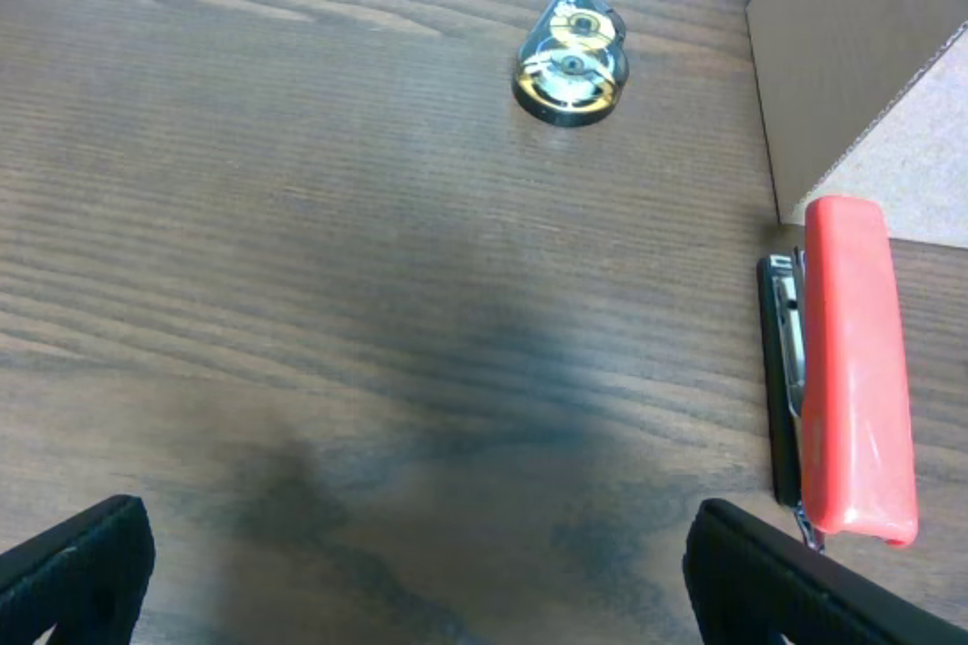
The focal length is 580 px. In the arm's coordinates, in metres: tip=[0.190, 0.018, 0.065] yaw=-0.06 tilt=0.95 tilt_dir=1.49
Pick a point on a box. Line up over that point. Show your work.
Box: at (870, 63)
Going straight down, the gripper lands at: (403, 573)
Offset right in the picture ≈ 0.145 m
Offset up in the picture ≈ 0.144 m
Picture right, in the arm's axes = (cos(yaw), sin(yaw)) = (cos(-0.06), sin(-0.06)) = (0.998, -0.060)
Picture up, in the arm's axes = (-sin(yaw), cos(yaw)) = (0.060, 0.998)
Move = offset right × picture right + offset up × picture up = 0.145 × (0.998, -0.060) + 0.144 × (0.060, 0.998) = (0.153, 0.135) m
Target = tip + move = (0.190, 0.018) + (0.153, 0.135) = (0.343, 0.153) m
Length of the move = √(0.153² + 0.135²) = 0.204 m
Lined up to begin with (within 0.02 m)? 0.204 ≥ 0.02, so no
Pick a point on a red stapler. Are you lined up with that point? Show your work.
Red stapler: at (830, 307)
Going straight down, the gripper lands at: (403, 573)
Offset right in the picture ≈ 0.120 m
Offset up in the picture ≈ 0.067 m
Picture right, in the arm's axes = (cos(yaw), sin(yaw)) = (cos(-0.06), sin(-0.06)) = (0.998, -0.060)
Picture up, in the arm's axes = (-sin(yaw), cos(yaw)) = (0.060, 0.998)
Move = offset right × picture right + offset up × picture up = 0.120 × (0.998, -0.060) + 0.067 × (0.060, 0.998) = (0.124, 0.060) m
Target = tip + move = (0.190, 0.018) + (0.124, 0.060) = (0.314, 0.078) m
Length of the move = √(0.124² + 0.060²) = 0.138 m
Lined up (within 0.02 m)? 0.138 ≥ 0.02, so no
